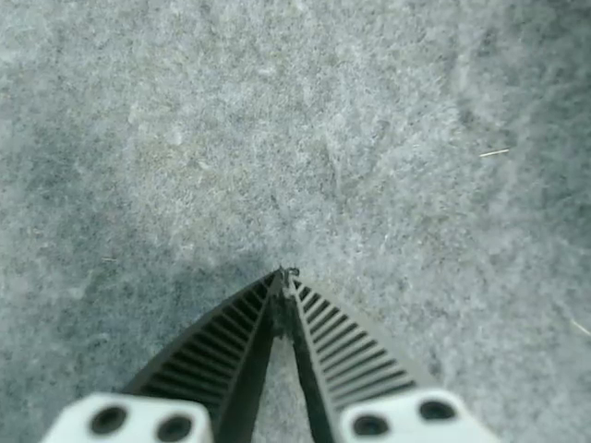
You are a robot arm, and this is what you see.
Q1. What's the spatial distance between point (447, 205) and point (392, 14)? Use centimetres. Reply in plain English.
A1. Measured in 3D, the distance from point (447, 205) to point (392, 14) is 7.0 centimeters.

Q2. distance point (172, 365) and point (182, 92)
Use centimetres. Reply in plain English.
A2. From point (172, 365) to point (182, 92) it is 10.3 centimeters.

Q3. Depth estimate for point (182, 92), please. Use centimetres. Reply in plain English.
A3. The scene depth at point (182, 92) is 15.5 centimeters.

Q4. Could you estimate how far point (447, 205) is from the camera? Use centimetres. Reply in plain English.
A4. The camera sees point (447, 205) at a depth of 13.6 centimeters.

